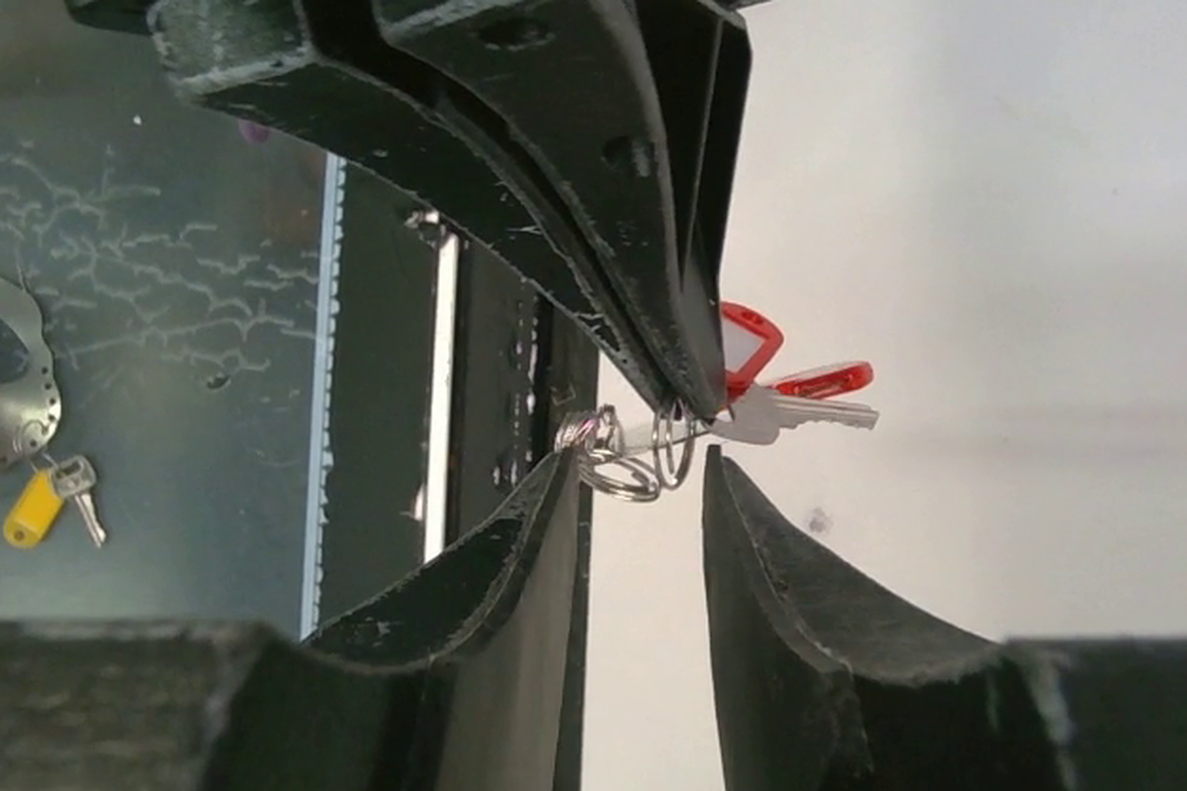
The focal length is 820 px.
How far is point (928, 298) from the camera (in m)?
0.466
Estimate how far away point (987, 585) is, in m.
0.457
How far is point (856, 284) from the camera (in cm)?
46.8
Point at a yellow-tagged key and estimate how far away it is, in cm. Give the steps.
Pixel: (40, 506)
Opposite edges: (14, 545), (52, 485)
Size in the image = √((52 - 14)² + (545 - 485)²) = 71 px
Actual size ≈ 4.1 cm
Depth = focal length · actual size / size in the image = 820 · 4.1 / 71 = 47.4 cm
